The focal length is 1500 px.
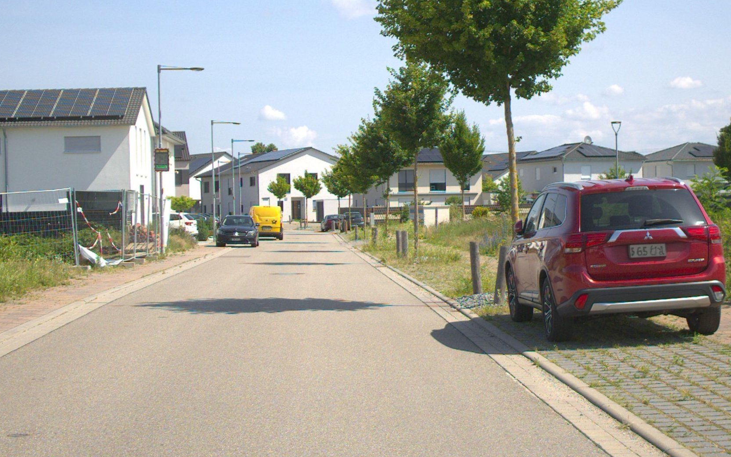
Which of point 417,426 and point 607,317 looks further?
point 607,317

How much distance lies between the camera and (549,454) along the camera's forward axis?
905 centimetres

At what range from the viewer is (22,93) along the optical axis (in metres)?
71.3

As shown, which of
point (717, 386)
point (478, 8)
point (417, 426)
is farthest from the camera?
point (478, 8)

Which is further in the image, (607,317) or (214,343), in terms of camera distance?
(214,343)

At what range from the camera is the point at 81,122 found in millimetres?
68044

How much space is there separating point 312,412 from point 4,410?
2.26m

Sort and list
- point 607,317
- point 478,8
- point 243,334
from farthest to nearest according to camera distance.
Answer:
point 478,8, point 243,334, point 607,317

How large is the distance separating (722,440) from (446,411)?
7.55 feet

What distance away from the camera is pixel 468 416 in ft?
35.1

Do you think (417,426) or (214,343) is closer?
(417,426)

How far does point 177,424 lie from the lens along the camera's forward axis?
33.7 ft

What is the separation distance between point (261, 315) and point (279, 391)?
27.2 feet

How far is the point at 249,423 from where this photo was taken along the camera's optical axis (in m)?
10.4

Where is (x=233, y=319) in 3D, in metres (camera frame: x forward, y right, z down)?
(19.43, -1.70, 1.17)

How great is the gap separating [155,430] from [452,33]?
12452 millimetres

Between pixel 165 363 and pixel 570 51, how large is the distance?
9.26 meters

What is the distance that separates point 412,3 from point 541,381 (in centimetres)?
994

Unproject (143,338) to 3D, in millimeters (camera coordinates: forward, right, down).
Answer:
(16628, -2452, 1213)

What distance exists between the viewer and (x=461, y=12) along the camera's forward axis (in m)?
20.8

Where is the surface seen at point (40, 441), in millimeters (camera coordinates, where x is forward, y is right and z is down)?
(9602, -2071, 1347)

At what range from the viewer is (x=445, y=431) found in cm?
993

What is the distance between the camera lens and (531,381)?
42.2 ft
